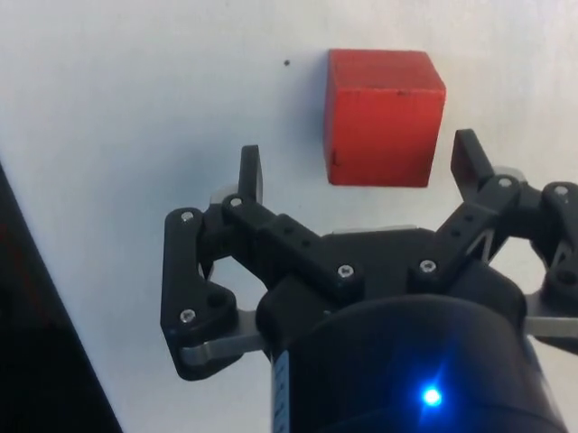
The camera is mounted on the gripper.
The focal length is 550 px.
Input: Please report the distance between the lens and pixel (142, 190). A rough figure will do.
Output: Maybe 33 cm.
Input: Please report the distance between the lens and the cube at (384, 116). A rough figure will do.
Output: Maybe 23 cm.
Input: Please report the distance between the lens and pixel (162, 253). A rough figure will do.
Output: Maybe 35 cm.
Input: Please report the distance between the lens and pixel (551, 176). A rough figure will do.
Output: Maybe 32 cm.
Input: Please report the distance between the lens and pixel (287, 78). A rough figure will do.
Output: Maybe 28 cm.
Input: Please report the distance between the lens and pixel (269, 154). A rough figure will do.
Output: Maybe 31 cm.
